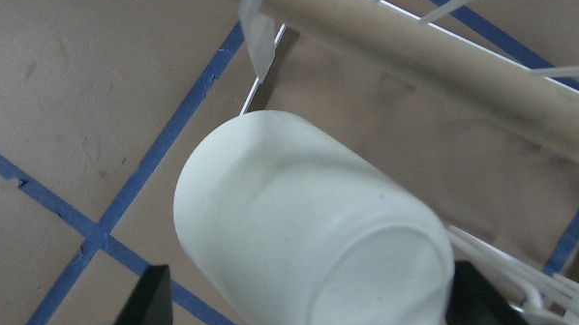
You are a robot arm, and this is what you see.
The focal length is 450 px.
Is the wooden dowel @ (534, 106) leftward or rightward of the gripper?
right
